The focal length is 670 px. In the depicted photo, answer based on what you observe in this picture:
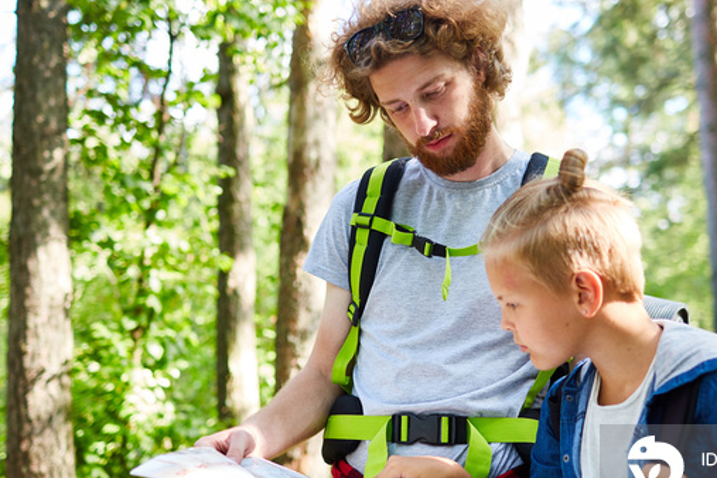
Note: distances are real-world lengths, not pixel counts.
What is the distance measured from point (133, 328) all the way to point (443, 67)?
3020mm

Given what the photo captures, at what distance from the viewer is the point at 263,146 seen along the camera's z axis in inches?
585

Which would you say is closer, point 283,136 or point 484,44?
point 484,44

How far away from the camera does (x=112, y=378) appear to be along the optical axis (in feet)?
13.7

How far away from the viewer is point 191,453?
1606 mm

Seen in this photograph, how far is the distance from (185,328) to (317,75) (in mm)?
2301

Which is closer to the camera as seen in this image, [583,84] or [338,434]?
[338,434]

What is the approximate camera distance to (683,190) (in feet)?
73.1

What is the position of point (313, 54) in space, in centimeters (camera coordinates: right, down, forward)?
(-30, -122, 447)

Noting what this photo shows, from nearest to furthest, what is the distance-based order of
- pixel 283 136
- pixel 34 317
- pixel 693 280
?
pixel 34 317, pixel 283 136, pixel 693 280

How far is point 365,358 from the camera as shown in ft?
6.36

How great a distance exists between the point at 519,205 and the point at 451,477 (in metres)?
0.65

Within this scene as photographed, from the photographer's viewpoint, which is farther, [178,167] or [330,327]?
[178,167]

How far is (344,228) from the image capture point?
2080mm

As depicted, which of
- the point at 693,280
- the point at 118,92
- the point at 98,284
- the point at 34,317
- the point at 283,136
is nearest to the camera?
the point at 34,317

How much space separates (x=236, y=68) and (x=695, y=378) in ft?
15.4

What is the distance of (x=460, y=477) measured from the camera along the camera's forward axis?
5.08 feet

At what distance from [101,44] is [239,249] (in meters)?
1.87

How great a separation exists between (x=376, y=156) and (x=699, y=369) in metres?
13.5

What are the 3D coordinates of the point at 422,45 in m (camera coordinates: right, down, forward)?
(0.19, -0.58, 2.03)

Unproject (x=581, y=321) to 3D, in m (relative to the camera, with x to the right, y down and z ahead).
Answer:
(0.46, 0.17, 1.36)

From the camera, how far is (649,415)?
50.1 inches

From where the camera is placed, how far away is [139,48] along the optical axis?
4566mm
